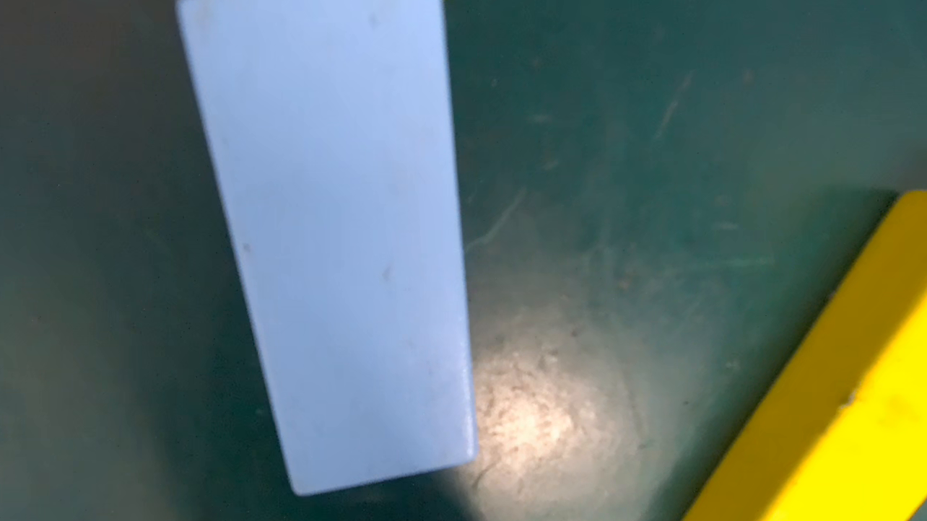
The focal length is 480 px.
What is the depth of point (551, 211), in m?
0.076
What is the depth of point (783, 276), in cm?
8.5
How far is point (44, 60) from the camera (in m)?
0.061
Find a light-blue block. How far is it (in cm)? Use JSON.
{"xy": [315, 54], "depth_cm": 5.3}
